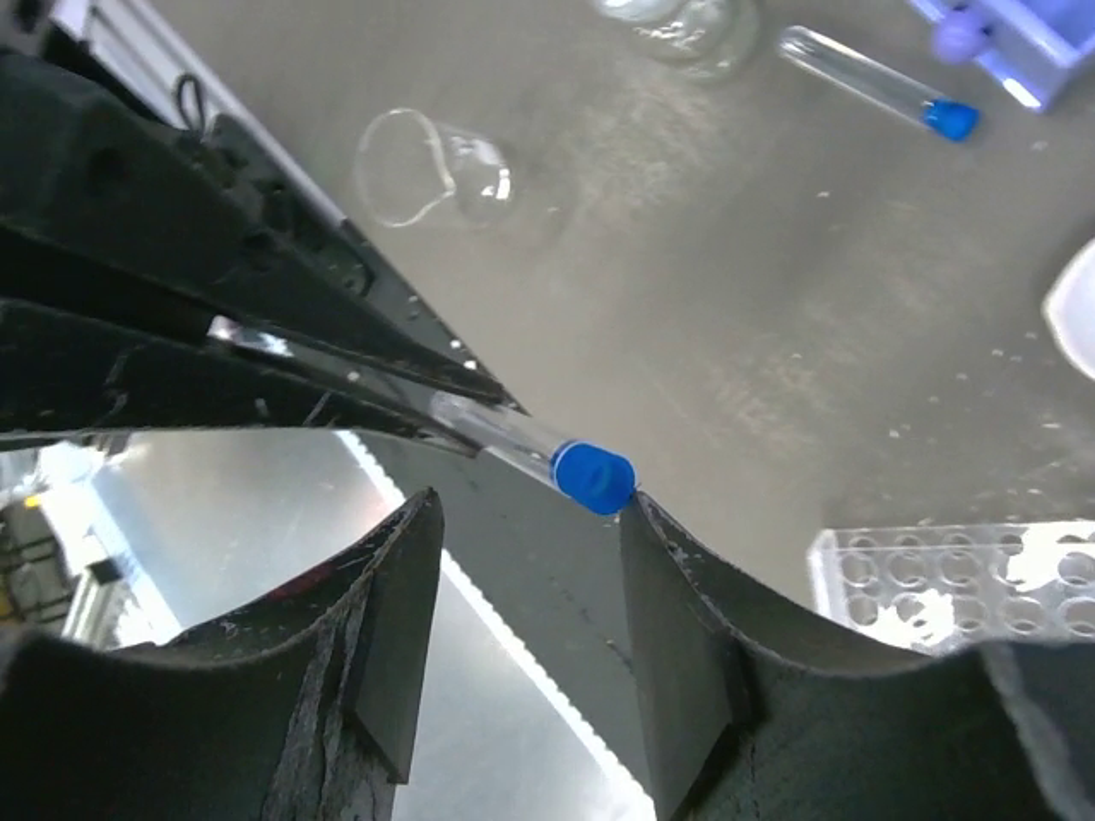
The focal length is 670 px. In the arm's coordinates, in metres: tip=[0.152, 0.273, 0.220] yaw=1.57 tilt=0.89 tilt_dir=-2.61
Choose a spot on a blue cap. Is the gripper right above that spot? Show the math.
Blue cap: at (591, 474)
Spot straight below the gripper: (767, 408)
Error right in the image ≈ 0.015 m, ignoring height (the point only appears left of the landing spot because of the viewpoint)
Error up in the image ≈ 0.009 m, ignoring height (the point only appears below the landing spot because of the viewpoint)
Image right, in the arm's axes = (cos(yaw), sin(yaw)) = (cos(1.57), sin(1.57)) = (0.001, 1.000)
Image up, in the arm's axes = (-sin(yaw), cos(yaw)) = (-1.000, 0.001)
Move = error right × image right + error up × image up = 0.015 × (0.001, 1.000) + 0.009 × (-1.000, 0.001) = (-0.009, 0.015) m
New position = tip + move = (0.152, 0.273) + (-0.009, 0.015) = (0.143, 0.288) m
Distance to move = √((-0.009)² + 0.015²) = 0.017 m
Lined up (within 0.02 m)? 0.017 < 0.02, so yes
